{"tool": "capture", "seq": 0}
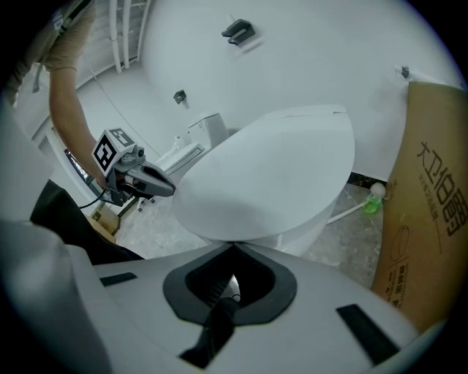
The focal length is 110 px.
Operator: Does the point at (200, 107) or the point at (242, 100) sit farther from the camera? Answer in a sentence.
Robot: Between the point at (200, 107) and the point at (242, 100), the more distant from the lens is the point at (200, 107).
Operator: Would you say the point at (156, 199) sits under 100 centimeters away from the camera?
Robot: nope
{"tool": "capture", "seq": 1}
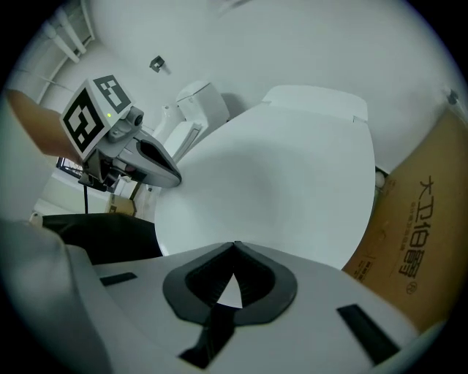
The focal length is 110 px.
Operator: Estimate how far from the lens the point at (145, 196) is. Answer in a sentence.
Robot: Along the camera's viewing axis, the point at (145, 196) is 176.4 centimeters out.
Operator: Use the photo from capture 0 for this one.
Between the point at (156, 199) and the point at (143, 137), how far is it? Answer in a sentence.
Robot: The point at (143, 137) and the point at (156, 199) are 135.1 centimeters apart.
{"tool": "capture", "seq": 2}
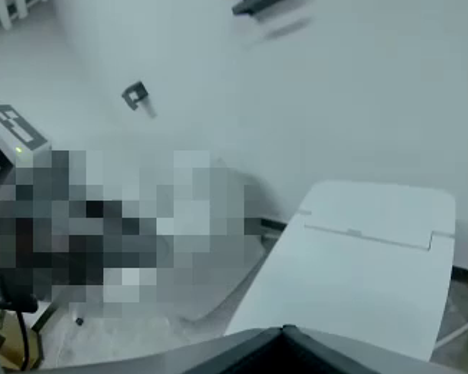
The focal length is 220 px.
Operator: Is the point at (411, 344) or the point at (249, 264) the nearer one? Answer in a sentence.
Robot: Between the point at (411, 344) and the point at (249, 264), the one closer to the camera is the point at (411, 344).
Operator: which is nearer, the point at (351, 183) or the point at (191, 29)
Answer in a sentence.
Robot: Depth-wise, of the point at (351, 183) and the point at (191, 29), the nearer is the point at (351, 183).
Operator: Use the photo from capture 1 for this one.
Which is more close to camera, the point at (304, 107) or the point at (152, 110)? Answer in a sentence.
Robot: Of the point at (304, 107) and the point at (152, 110), the camera is closer to the point at (304, 107).
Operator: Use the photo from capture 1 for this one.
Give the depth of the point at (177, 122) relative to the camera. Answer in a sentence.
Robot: The photo places the point at (177, 122) at a depth of 135.5 centimeters.
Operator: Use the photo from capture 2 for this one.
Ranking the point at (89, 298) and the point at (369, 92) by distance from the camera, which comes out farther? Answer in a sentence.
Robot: Given the point at (89, 298) and the point at (369, 92), the farther one from the lens is the point at (89, 298).
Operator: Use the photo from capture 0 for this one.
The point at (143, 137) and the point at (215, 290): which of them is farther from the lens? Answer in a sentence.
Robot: Looking at the point at (143, 137) and the point at (215, 290), the one further back is the point at (143, 137).
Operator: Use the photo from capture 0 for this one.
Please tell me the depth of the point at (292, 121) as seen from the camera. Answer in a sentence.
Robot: The range from the camera to the point at (292, 121) is 29.7 centimeters.
